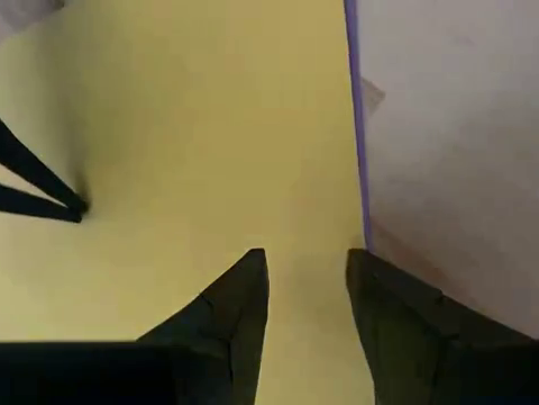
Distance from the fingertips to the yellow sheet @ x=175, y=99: 8.5 cm.
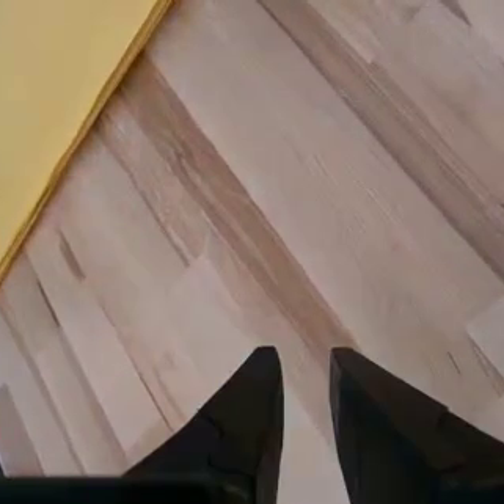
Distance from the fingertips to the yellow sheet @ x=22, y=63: 37.6 cm.
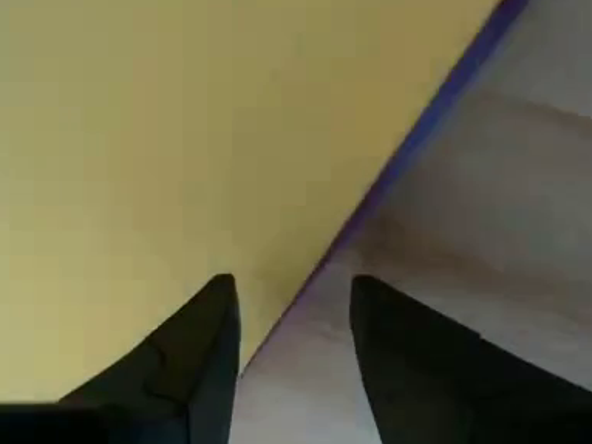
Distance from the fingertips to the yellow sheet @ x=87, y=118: 7.4 cm.
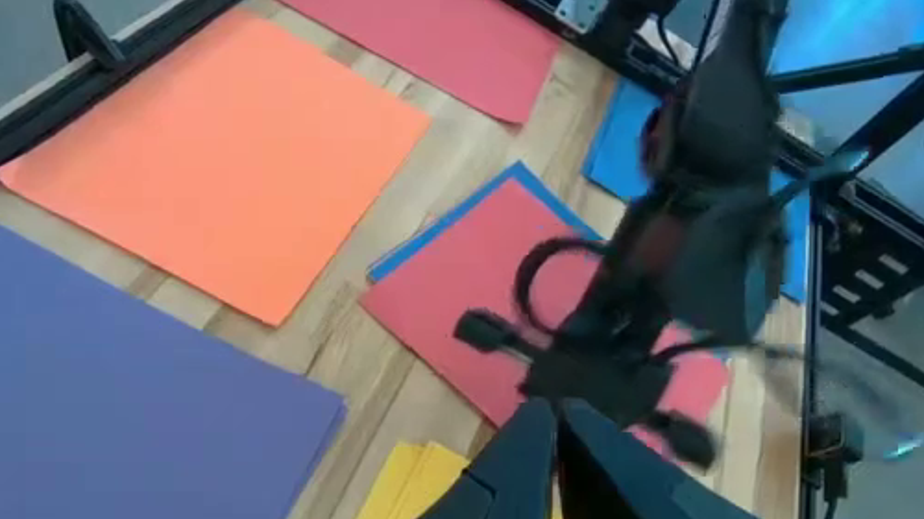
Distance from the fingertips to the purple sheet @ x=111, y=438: 38.0 cm.
